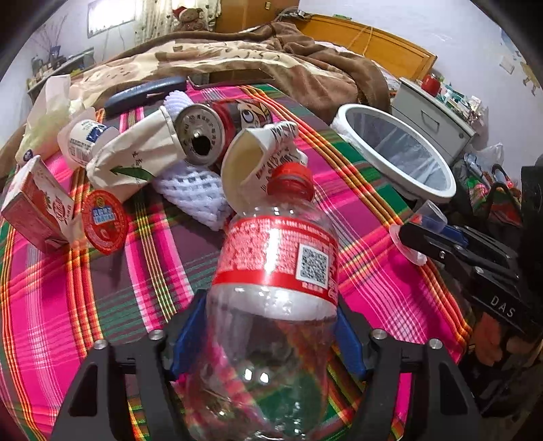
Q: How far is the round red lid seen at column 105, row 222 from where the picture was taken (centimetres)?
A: 10.9 cm
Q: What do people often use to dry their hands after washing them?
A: A towel
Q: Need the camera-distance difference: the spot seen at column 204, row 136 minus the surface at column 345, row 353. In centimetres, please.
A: 4.8 cm
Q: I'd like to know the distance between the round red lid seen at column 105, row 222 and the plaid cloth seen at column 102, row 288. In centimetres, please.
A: 4.7 cm
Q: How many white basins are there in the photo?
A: There is one white basin.
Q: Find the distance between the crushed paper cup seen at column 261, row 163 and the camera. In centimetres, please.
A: 11.1 cm
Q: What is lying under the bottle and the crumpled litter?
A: A pink plaid cloth is under them.
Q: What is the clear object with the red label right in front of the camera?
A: It is a clear plastic bottle with a red label.
